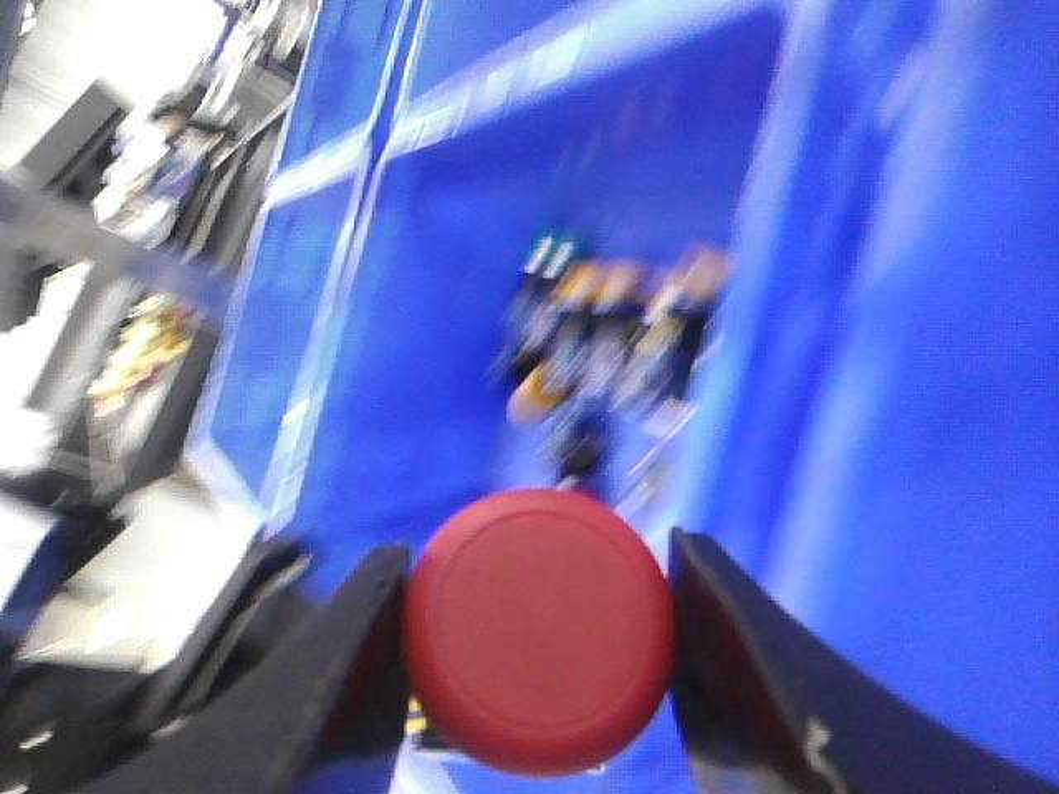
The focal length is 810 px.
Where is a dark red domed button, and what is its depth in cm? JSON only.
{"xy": [538, 607], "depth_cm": 10.6}
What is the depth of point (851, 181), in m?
0.26
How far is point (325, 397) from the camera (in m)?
0.61
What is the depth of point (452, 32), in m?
0.62
